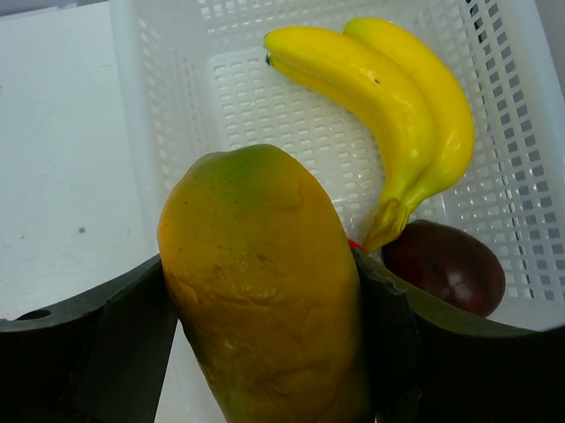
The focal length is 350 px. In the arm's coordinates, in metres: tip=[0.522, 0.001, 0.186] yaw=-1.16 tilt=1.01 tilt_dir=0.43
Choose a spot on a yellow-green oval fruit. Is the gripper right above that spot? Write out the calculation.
Yellow-green oval fruit: pixel (260, 291)
Going straight down, the gripper lands at: (268, 255)
Offset right in the image ≈ 0.003 m
Offset up in the image ≈ -0.011 m
Image right, in the arm's axes = (cos(yaw), sin(yaw)) = (cos(-1.16), sin(-1.16)) = (0.399, -0.917)
Image up, in the arm's axes = (-sin(yaw), cos(yaw)) = (0.917, 0.399)
Move = offset right * image right + offset up * image up = 0.003 * (0.399, -0.917) + (-0.011) * (0.917, 0.399) = (-0.009, -0.007) m
Goal = tip + move = (0.522, 0.001) + (-0.009, -0.007) = (0.513, -0.006) m
Distance to move = sqrt((-0.009)^2 + (-0.007)^2) = 0.011 m
Lined up (within 0.02 m)? 0.011 < 0.02, so yes
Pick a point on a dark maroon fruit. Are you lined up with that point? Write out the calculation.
Dark maroon fruit: pixel (446, 264)
Going straight down, the gripper lands at: (268, 255)
Offset right in the image ≈ 0.114 m
Offset up in the image ≈ -0.005 m
Image right, in the arm's axes = (cos(yaw), sin(yaw)) = (cos(-1.16), sin(-1.16)) = (0.399, -0.917)
Image up, in the arm's axes = (-sin(yaw), cos(yaw)) = (0.917, 0.399)
Move = offset right * image right + offset up * image up = 0.114 * (0.399, -0.917) + (-0.005) * (0.917, 0.399) = (0.041, -0.107) m
Goal = tip + move = (0.522, 0.001) + (0.041, -0.107) = (0.563, -0.106) m
Distance to move = sqrt(0.041^2 + (-0.107)^2) = 0.115 m
Lined up (within 0.02 m)? 0.115 >= 0.02, so no
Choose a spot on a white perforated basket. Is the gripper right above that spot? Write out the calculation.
White perforated basket: pixel (168, 106)
Going straight down, the gripper lands at: (268, 255)
Offset right in the image ≈ -0.079 m
Offset up in the image ≈ 0.106 m
Image right, in the arm's axes = (cos(yaw), sin(yaw)) = (cos(-1.16), sin(-1.16)) = (0.399, -0.917)
Image up, in the arm's axes = (-sin(yaw), cos(yaw)) = (0.917, 0.399)
Move = offset right * image right + offset up * image up = -0.079 * (0.399, -0.917) + 0.106 * (0.917, 0.399) = (0.066, 0.115) m
Goal = tip + move = (0.522, 0.001) + (0.066, 0.115) = (0.588, 0.116) m
Distance to move = sqrt(0.066^2 + 0.115^2) = 0.133 m
Lined up (within 0.02 m)? 0.133 >= 0.02, so no
